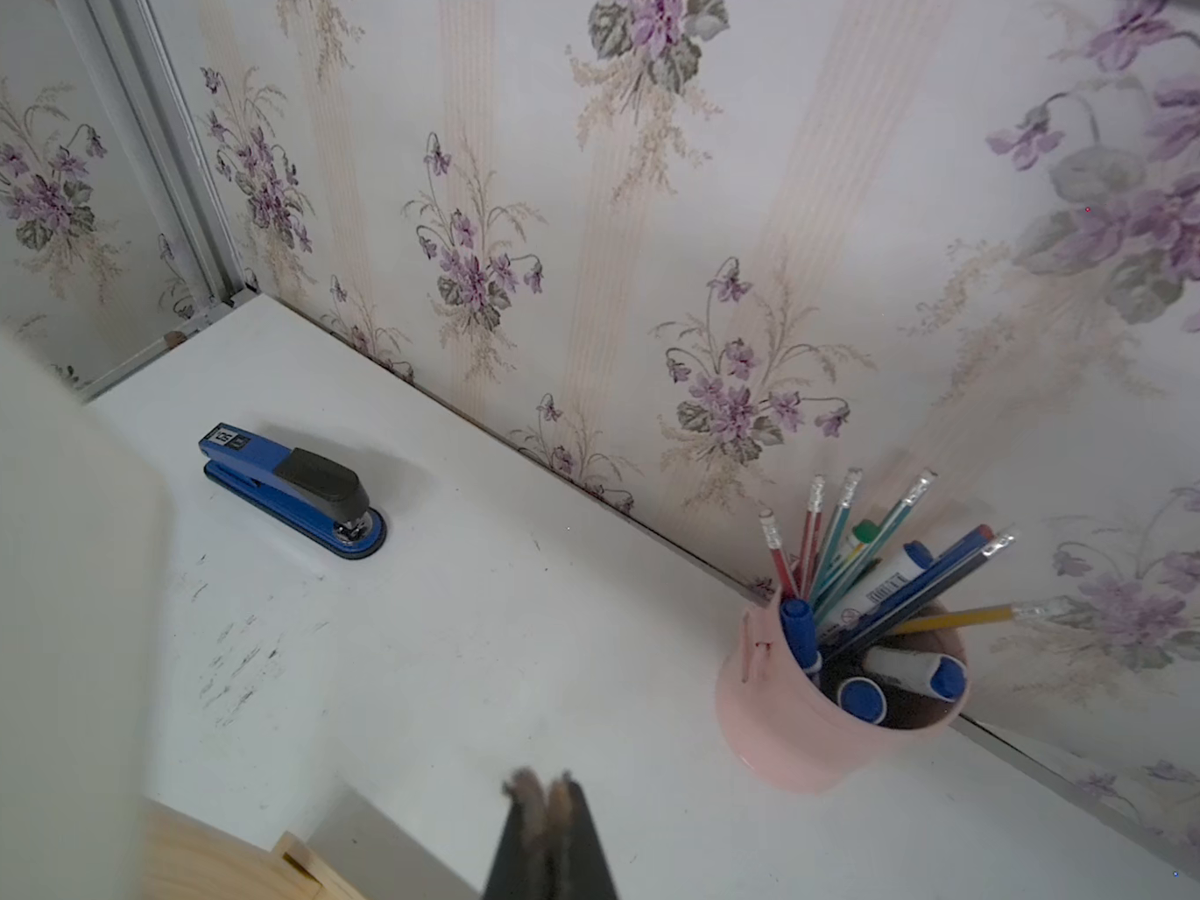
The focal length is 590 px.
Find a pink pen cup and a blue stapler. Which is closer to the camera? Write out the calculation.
Pink pen cup: at (800, 742), depth ≈ 31.0 cm
Blue stapler: at (292, 483), depth ≈ 40.7 cm
Comparison: 31.0 < 40.7
Closer: pink pen cup
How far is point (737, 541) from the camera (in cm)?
44.2
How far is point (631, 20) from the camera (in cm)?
28.4
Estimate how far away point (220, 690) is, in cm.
37.4
